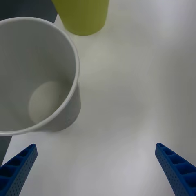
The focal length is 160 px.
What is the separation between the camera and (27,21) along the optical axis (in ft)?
0.952

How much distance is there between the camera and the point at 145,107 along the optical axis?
472 millimetres

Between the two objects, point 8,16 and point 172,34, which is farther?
point 8,16

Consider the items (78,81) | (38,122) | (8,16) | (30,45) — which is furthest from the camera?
(8,16)

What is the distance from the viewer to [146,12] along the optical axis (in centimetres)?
57.6

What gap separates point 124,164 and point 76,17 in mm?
431

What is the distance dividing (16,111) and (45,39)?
209 millimetres

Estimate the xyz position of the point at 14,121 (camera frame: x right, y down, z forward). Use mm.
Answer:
(-194, 53, 367)

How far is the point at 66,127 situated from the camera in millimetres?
442

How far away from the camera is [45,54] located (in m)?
0.367

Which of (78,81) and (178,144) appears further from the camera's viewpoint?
(78,81)

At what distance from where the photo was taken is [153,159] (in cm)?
42.7

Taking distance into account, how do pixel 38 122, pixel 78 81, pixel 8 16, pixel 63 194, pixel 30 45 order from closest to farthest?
pixel 30 45
pixel 63 194
pixel 38 122
pixel 78 81
pixel 8 16

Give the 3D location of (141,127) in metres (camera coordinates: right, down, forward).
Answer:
(0.125, 0.086, 0.455)

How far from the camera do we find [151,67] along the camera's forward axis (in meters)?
0.512

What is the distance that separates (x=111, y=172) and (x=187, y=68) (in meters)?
0.393

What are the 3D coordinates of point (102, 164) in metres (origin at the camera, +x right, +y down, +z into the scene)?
(0.012, 0.180, 0.427)

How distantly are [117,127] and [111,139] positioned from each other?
3.5 centimetres

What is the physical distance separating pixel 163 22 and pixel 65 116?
491mm

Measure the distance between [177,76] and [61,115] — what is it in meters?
0.399

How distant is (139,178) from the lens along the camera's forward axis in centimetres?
41.4

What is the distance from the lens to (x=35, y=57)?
378 millimetres

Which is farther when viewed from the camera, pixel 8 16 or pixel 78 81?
pixel 8 16
